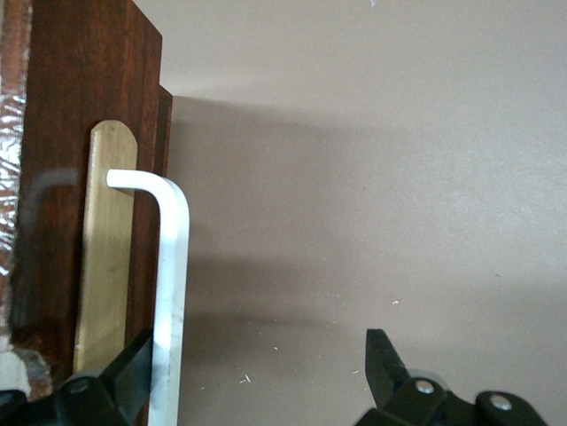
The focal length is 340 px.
### left or right of the jaws: the light wooden strip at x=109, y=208
left

### distance from camera to the light wooden strip (millimetres)? Leave out the unit.
151

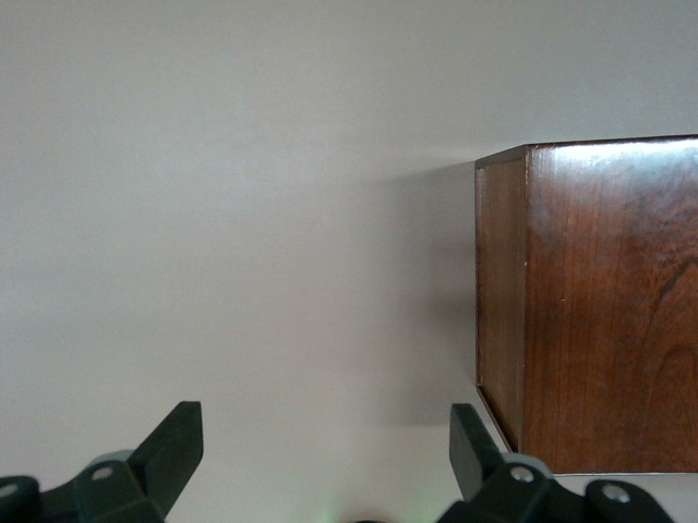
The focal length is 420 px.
### left or right of the jaws: the block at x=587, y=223
right

### distance from camera to the block (millimetres)? Leave out the unit.
400

